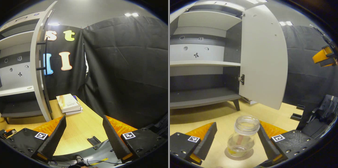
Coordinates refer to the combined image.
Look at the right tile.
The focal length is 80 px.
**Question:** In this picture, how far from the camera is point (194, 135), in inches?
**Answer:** 2.2 inches.

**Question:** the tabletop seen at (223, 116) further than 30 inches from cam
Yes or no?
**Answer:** No.

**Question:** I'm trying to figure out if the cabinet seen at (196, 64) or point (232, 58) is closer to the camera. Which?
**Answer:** The cabinet seen at (196, 64).

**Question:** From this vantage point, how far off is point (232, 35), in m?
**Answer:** 0.467 metres.

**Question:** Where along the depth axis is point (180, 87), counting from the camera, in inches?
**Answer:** 13.5 inches.

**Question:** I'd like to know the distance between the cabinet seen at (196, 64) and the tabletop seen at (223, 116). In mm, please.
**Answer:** 375 millimetres.

